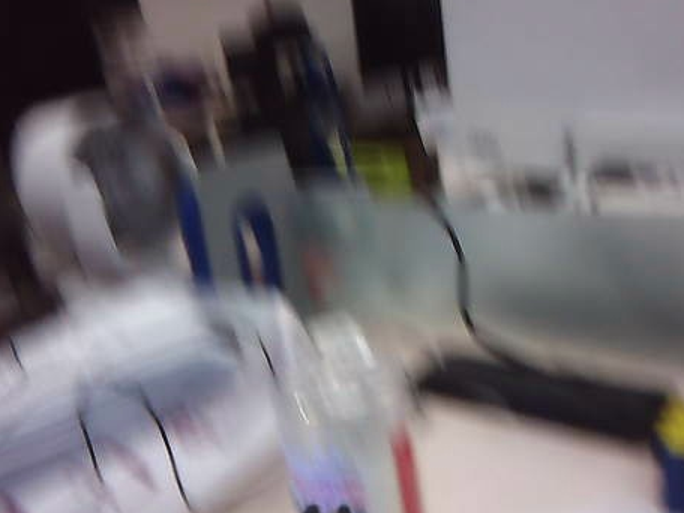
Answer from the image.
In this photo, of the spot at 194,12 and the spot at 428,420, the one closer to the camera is the spot at 428,420.
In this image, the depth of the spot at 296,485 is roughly 32.3 cm.
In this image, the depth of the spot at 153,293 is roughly 86.6 cm.
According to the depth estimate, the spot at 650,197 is 78.2 cm from the camera.
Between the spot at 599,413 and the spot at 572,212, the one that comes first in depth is the spot at 599,413.
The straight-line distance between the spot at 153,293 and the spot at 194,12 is 362.3 cm.
